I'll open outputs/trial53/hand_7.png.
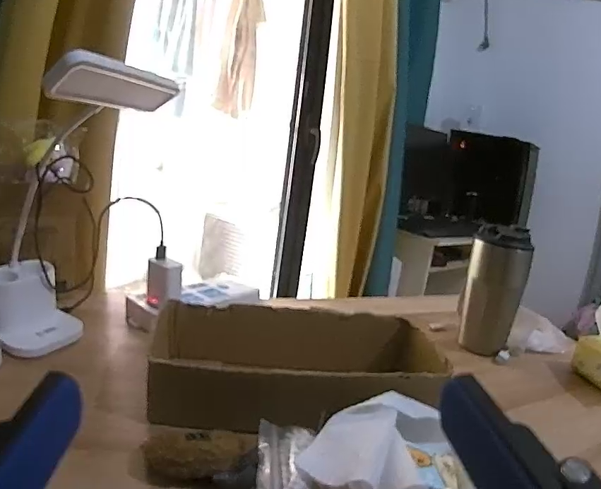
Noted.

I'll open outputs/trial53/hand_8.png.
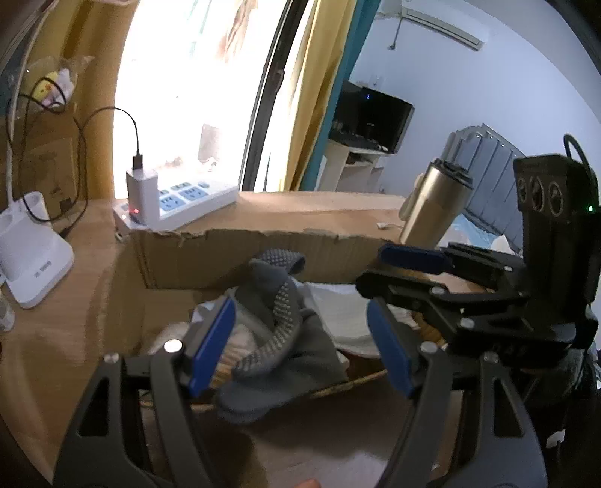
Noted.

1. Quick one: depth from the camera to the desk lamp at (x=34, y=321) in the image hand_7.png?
approximately 0.41 m
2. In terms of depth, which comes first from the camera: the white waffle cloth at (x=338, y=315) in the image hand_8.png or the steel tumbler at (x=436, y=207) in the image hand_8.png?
the white waffle cloth
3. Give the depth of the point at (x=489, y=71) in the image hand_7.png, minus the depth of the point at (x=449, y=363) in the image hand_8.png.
1.99 m
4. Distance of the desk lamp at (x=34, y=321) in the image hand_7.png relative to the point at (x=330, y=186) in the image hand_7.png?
approximately 0.97 m
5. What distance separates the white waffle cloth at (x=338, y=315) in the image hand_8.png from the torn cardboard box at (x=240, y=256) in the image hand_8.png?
approximately 0.09 m
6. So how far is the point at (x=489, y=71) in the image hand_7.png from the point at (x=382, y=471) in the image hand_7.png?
approximately 2.33 m
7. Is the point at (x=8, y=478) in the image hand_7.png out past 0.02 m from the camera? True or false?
true
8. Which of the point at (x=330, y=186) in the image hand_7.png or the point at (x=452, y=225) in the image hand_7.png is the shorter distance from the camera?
the point at (x=330, y=186) in the image hand_7.png
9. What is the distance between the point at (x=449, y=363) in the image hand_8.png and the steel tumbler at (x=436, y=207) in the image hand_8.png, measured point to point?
approximately 0.31 m
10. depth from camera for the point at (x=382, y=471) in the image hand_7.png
approximately 0.23 m
